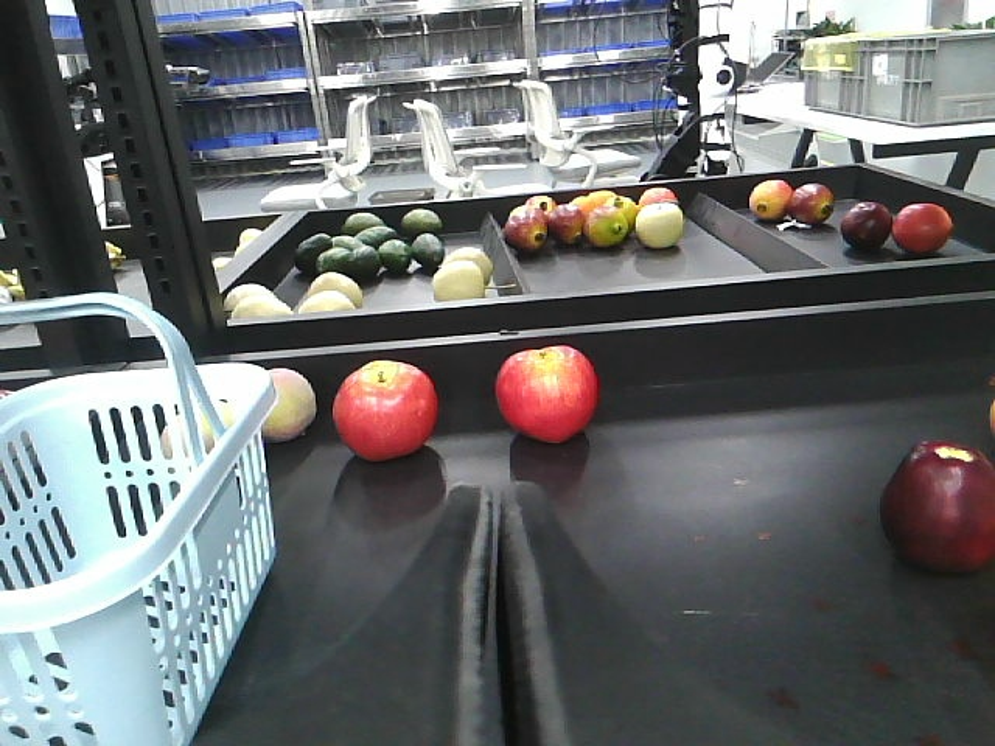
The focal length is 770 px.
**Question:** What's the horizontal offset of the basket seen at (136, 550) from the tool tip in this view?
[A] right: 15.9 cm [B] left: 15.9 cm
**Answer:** [B]

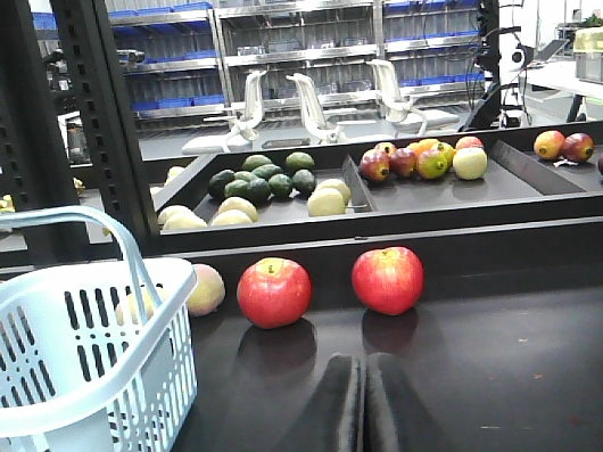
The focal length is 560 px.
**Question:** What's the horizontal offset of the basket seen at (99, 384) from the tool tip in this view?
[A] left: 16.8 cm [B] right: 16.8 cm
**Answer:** [A]

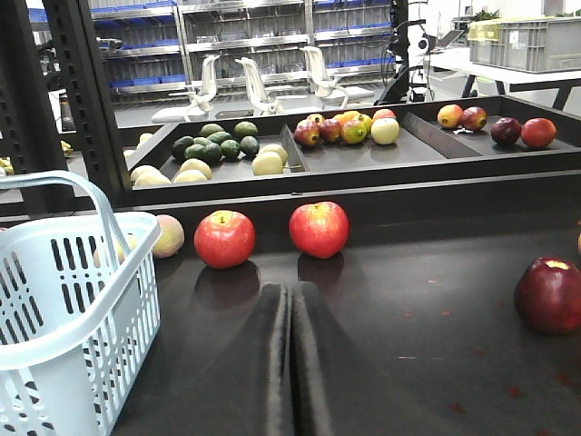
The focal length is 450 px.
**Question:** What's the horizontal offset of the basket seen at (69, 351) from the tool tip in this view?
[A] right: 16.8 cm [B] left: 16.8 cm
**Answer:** [B]

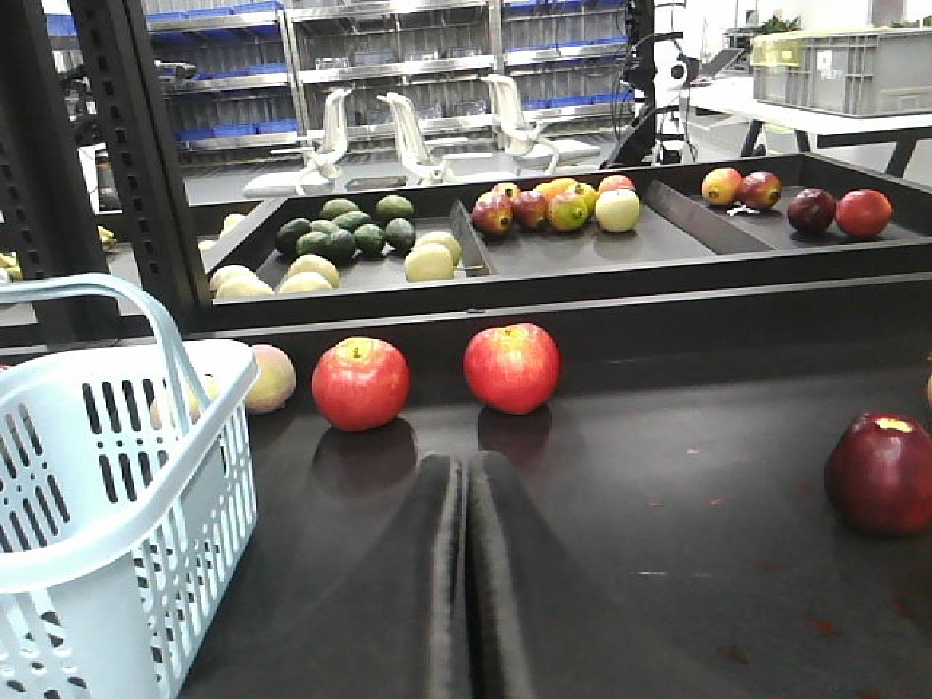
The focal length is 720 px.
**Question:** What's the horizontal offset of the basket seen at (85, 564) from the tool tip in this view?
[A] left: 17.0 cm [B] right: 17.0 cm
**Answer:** [A]

